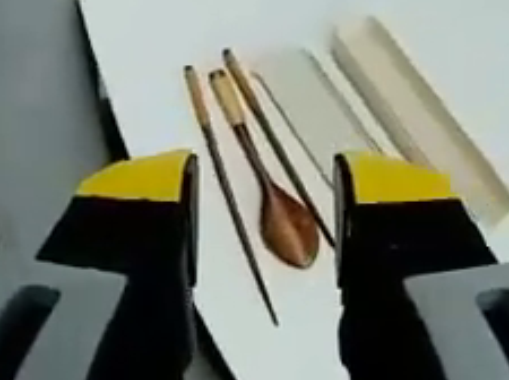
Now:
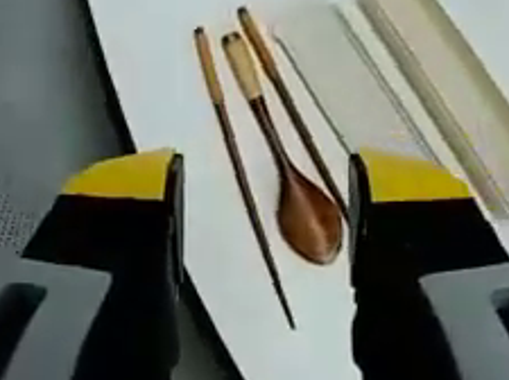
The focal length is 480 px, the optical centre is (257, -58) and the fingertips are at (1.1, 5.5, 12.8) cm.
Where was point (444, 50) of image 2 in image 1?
[406, 89]
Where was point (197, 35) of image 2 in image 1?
[187, 71]
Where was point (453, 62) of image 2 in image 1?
[414, 99]
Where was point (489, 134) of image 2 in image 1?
[449, 159]
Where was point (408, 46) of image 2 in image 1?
[373, 85]
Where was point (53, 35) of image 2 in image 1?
[58, 67]
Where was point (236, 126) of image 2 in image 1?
[221, 147]
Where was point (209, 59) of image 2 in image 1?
[197, 91]
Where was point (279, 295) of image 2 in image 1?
[264, 297]
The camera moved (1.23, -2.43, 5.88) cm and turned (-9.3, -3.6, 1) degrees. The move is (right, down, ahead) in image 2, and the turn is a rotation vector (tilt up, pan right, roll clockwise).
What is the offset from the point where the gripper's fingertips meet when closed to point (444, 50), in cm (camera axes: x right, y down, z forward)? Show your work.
In image 1: (406, 89)
Lens distortion: significant, but it mostly cancels in the depth
With the camera's turn undone = (406, 89) rotated by (9.3, 3.6, -1) degrees = (436, 7)
Parallax in y = 7 − 50 = -43 px
Pixels from centre = 7 − (-58) = 65 px
Depth = (focal length × move down − pixels from centre × move ahead) / parallax = (480 × (-2.43) − 65 × 5.88) / (-43) = (-1166.4 − 382.2) / (-43) = -1548.6 / (-43) = 36.0 cm
Right of the camera ≈ 15.1 cm
Down from the camera ≈ 8.7 cm
Offset = (right, down, depth) − fingertips = (15.1, 8.7, 36.0) − (1.1, 5.5, 12.8) = (14.0, 3.2, 23.2) cm
Would the fingertips close on that exact spot? no
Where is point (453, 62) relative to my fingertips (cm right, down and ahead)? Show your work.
In image 1: (414, 99)
Lens distortion: significant, but it mostly cancels in the depth
With the camera's turn undone = (414, 99) rotated by (9.3, 3.6, -1) degrees = (443, 16)
Parallax in y = 16 − 62 = -46 px
Pixels from centre = 16 − (-58) = 74 px
Depth = (focal length × move down − pixels from centre × move ahead) / parallax = (480 × (-2.43) − 74 × 5.88) / (-46) = (-1166.4 − 435.12) / (-46) = -1601.52 / (-46) = 34.8 cm
Right of the camera ≈ 15.5 cm
Down from the camera ≈ 9.4 cm
Offset = (right, down, depth) − fingertips = (15.5, 9.4, 34.8) − (1.1, 5.5, 12.8) = (14.4, 3.9, 22.0) cm
Would the fingertips close on that exact spot? no
